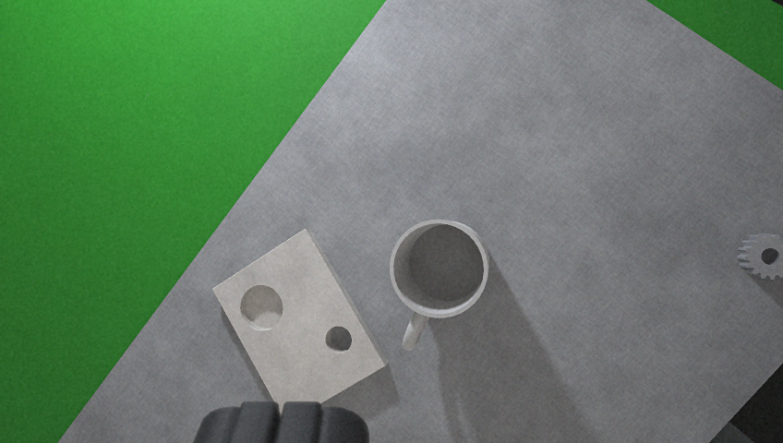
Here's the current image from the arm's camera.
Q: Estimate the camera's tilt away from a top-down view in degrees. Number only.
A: 11
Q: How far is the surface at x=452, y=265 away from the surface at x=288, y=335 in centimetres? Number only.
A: 15.9
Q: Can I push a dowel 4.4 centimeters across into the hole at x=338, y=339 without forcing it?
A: No
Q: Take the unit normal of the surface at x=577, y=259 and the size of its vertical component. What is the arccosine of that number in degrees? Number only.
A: 0
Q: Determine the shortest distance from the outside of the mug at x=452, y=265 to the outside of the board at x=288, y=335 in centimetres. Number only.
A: 3.7
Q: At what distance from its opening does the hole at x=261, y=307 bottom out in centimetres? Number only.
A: 1.2
